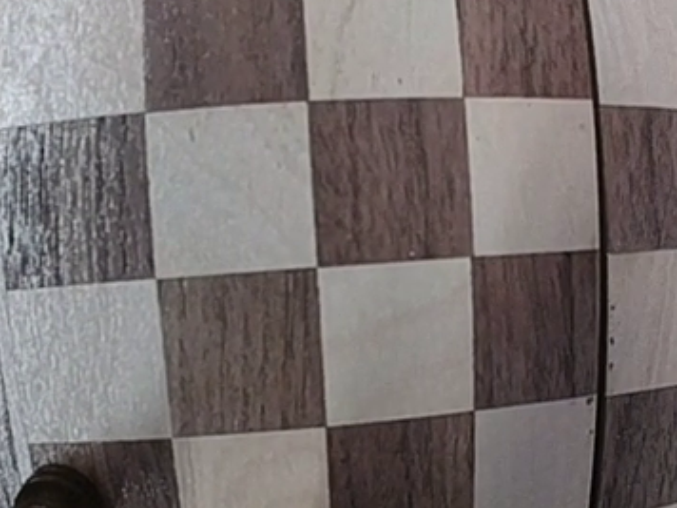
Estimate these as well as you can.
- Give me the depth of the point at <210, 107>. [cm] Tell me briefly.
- The depth of the point at <210, 107> is 11.5 centimetres.
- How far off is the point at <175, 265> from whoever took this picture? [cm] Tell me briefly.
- The depth of the point at <175, 265> is 11.6 centimetres.
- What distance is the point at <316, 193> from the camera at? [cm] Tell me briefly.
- The point at <316, 193> appears at a camera distance of 11.8 centimetres.
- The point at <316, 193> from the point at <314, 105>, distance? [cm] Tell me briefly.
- The point at <314, 105> lies at a distance from the point at <316, 193> of about 1.6 centimetres.
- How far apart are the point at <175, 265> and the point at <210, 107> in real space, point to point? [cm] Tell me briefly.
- The real-world distance between the point at <175, 265> and the point at <210, 107> is approximately 2.9 centimetres.
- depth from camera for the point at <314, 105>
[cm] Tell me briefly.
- The z-distance from the camera to the point at <314, 105> is 11.7 centimetres.
